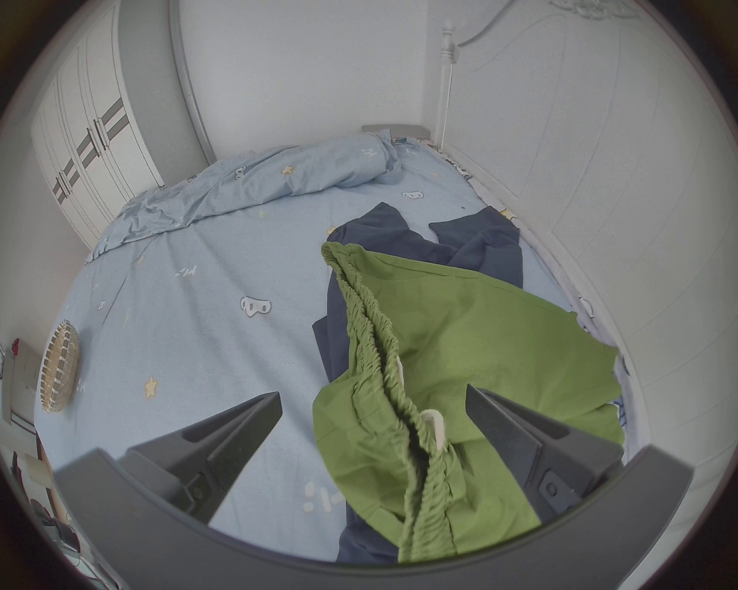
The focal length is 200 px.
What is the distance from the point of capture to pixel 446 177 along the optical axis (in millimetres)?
505

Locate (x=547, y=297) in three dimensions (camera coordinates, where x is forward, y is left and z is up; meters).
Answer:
(0.263, -0.303, -0.004)

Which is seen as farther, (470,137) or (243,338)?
(470,137)

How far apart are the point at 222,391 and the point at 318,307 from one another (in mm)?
170

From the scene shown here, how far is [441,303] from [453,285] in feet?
0.116

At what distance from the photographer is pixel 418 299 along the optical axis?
0.772ft

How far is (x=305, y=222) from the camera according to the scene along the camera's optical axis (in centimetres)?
39.4

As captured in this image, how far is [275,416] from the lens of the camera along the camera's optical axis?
82 mm

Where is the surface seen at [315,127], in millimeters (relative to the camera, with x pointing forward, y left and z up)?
(1069, 353, 1131)

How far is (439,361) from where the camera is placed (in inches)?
7.43

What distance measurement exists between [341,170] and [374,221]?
21.8 centimetres

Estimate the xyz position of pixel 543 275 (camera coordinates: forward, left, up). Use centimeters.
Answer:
(29.3, -32.6, 3.7)

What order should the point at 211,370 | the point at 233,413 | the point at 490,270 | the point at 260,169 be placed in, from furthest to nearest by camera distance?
1. the point at 260,169
2. the point at 490,270
3. the point at 211,370
4. the point at 233,413

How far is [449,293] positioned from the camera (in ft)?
0.791

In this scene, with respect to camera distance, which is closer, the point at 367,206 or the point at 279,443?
the point at 279,443

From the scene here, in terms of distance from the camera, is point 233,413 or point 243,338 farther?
point 243,338

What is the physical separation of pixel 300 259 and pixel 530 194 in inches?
20.66

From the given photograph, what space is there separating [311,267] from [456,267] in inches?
8.99

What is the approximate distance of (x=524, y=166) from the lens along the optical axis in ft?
1.115

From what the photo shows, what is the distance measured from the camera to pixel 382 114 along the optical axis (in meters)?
1.032

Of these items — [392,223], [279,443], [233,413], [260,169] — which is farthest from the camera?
[260,169]

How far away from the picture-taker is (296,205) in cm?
44.5

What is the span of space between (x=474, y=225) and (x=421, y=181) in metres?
0.227
